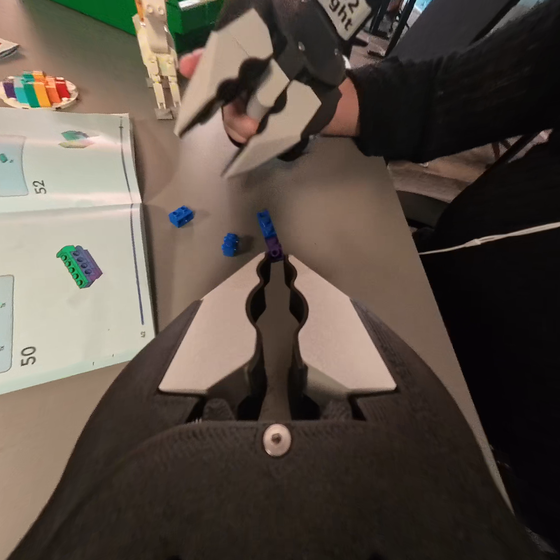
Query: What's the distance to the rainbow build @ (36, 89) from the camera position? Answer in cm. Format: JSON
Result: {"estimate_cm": 22.3}
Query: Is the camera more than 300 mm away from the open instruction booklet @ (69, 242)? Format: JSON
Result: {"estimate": false}
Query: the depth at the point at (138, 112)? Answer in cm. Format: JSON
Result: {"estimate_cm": 25.7}
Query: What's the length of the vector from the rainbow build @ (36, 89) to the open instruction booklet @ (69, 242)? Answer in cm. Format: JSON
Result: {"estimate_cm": 19.4}
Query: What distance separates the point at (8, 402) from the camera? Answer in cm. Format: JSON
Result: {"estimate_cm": 11.9}
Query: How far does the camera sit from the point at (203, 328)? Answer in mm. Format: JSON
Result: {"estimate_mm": 83}
